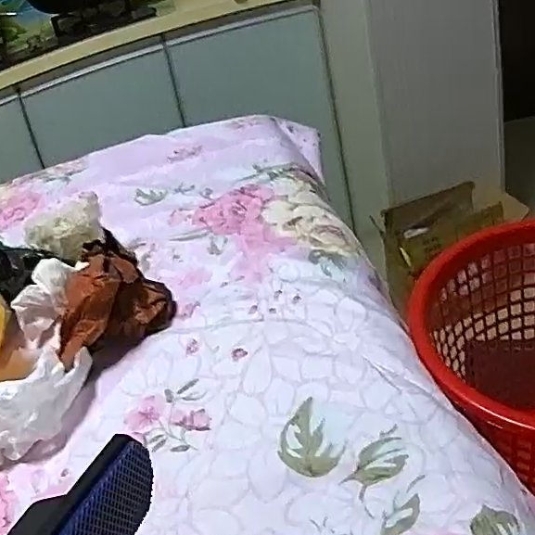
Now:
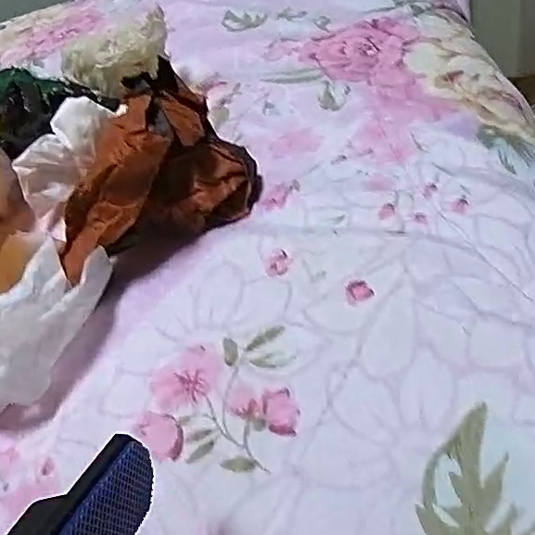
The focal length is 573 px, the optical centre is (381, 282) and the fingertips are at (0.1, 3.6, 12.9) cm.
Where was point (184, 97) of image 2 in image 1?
[122, 254]
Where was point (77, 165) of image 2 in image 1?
[53, 305]
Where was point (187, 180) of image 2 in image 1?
[131, 305]
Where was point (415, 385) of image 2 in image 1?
[273, 395]
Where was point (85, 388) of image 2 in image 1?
[83, 429]
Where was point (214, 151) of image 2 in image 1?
[145, 287]
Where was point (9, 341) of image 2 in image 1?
[36, 401]
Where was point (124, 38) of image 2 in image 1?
[72, 216]
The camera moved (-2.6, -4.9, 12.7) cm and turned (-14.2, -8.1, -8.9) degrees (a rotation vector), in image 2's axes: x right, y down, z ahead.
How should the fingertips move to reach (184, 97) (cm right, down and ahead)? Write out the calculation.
In image 1: (122, 254)
Lens distortion: too large to triangulate
Depth by eye ≈ 21.2 cm
Right of the camera ≈ -8.0 cm
Down from the camera ≈ -7.4 cm
Offset = (right, down, depth) - fingertips = (-8.0, -7.4, 21.2) - (0.1, 3.6, 12.9) = (-8.1, -11.0, 8.3) cm
Would the fingertips close on that exact spot? no
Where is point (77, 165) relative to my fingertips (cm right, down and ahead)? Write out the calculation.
In image 1: (53, 305)
Lens distortion: too large to triangulate
Depth by eye ≈ 23.7 cm
Right of the camera ≈ -14.3 cm
Down from the camera ≈ -5.5 cm
Offset = (right, down, depth) - fingertips = (-14.3, -5.5, 23.7) - (0.1, 3.6, 12.9) = (-14.4, -9.1, 10.8) cm
Would the fingertips close on that exact spot? no
